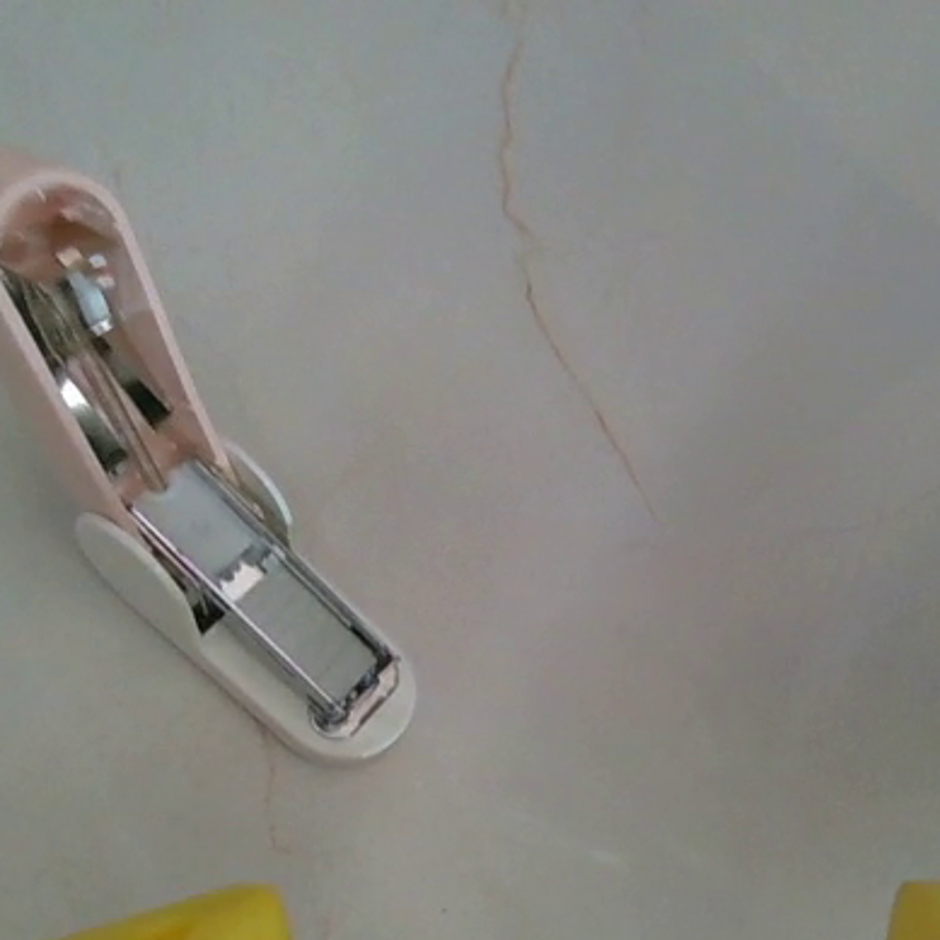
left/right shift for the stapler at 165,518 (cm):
left 7
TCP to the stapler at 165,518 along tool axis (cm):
8
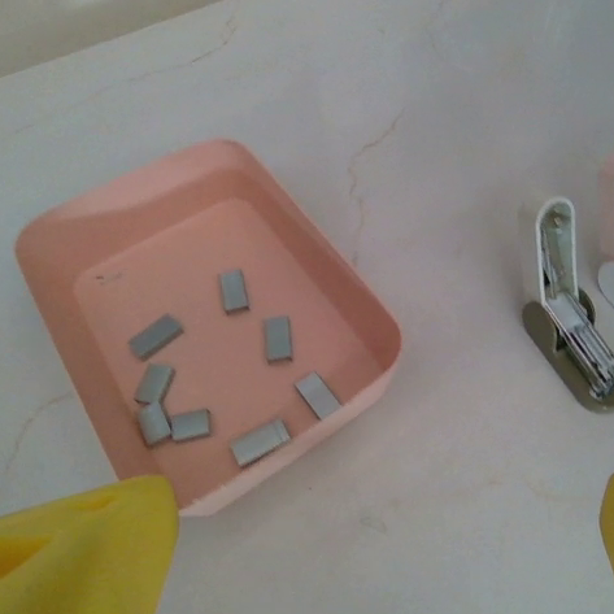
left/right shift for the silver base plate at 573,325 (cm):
right 9
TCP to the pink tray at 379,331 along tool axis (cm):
16
